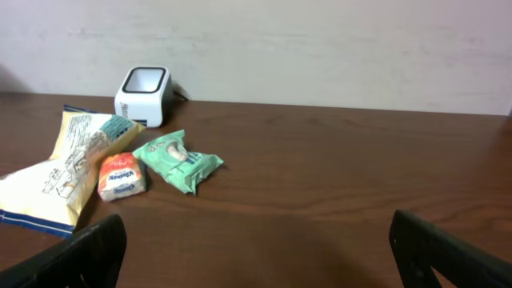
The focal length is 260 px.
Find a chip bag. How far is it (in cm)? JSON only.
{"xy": [46, 190], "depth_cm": 28.1}
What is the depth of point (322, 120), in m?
0.544
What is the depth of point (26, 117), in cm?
52.5
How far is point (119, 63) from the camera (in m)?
0.586
